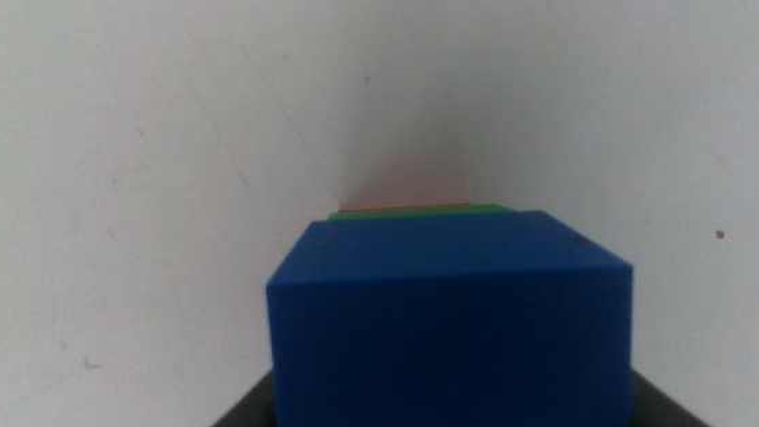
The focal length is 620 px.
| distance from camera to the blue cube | 3.4 inches |
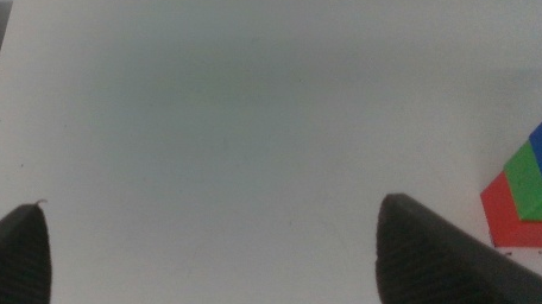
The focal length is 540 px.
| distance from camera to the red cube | 17.9 inches |
